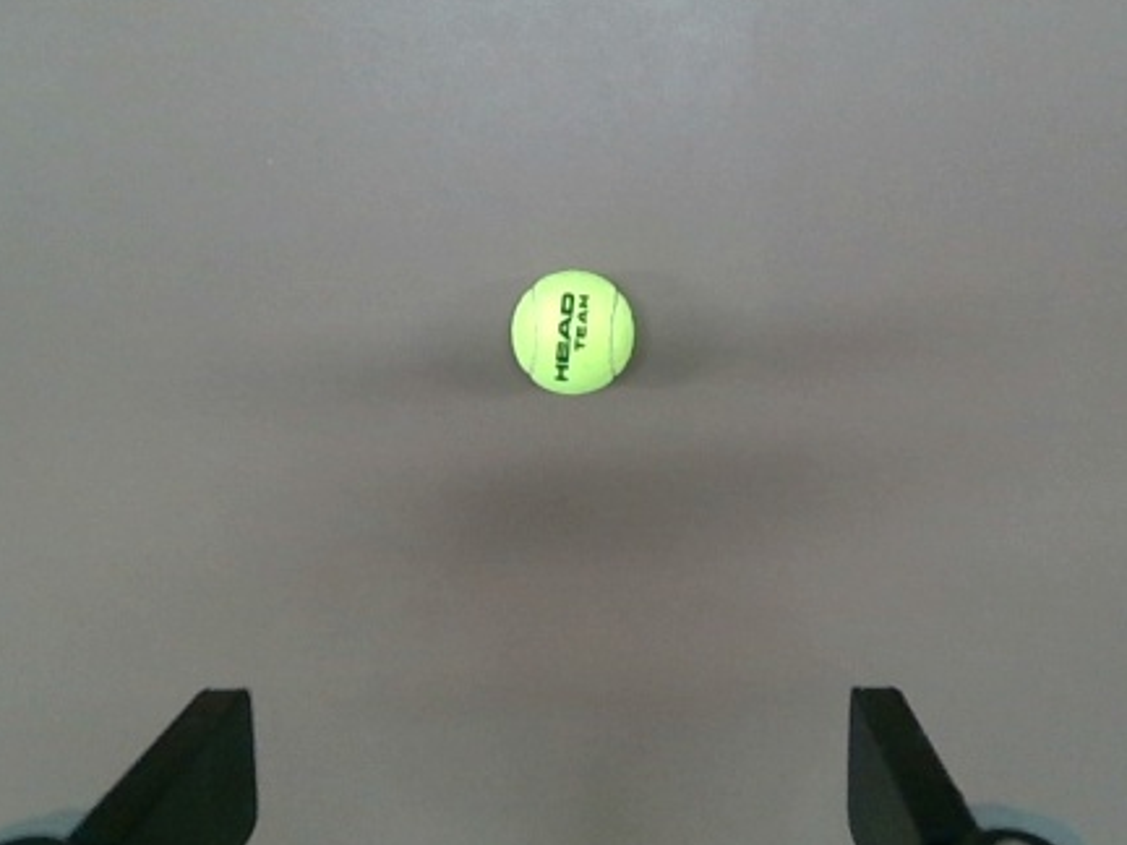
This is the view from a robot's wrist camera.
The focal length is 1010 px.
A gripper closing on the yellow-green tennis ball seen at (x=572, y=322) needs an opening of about 6.3cm.
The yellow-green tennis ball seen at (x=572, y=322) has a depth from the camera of 52.0cm.
